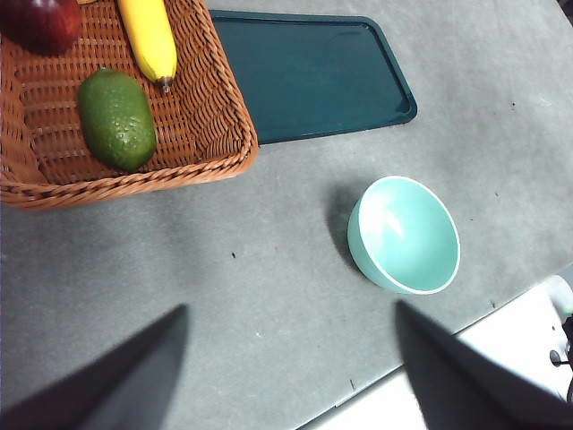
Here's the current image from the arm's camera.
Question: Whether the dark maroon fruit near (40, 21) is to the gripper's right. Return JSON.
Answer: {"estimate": false}

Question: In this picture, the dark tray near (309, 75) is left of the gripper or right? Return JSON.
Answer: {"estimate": "right"}

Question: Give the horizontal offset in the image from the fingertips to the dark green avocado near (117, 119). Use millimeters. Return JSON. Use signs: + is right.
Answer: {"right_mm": -129}

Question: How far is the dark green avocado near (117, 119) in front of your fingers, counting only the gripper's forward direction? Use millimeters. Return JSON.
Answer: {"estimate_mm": 198}

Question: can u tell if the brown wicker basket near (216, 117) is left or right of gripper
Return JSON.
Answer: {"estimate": "left"}

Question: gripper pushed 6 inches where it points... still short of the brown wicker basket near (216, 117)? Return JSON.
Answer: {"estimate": true}

